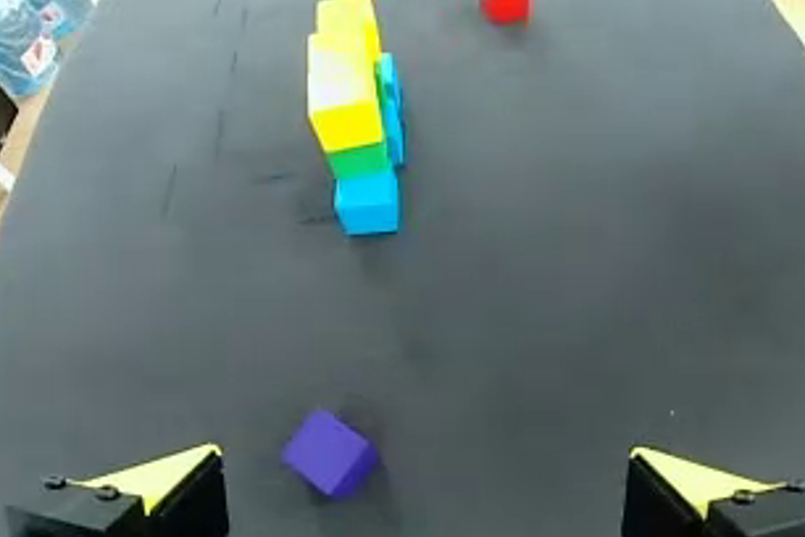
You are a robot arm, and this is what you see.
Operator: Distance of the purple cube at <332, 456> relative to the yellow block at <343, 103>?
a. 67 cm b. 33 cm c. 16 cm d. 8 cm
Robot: c
